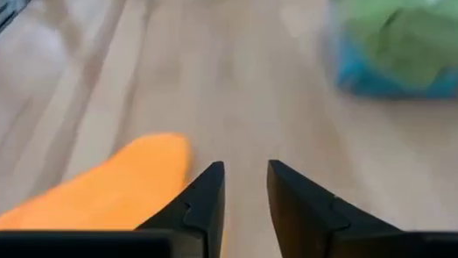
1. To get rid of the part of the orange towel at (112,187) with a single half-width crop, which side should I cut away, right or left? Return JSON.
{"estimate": "left"}
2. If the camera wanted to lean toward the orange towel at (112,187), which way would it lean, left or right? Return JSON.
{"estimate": "left"}
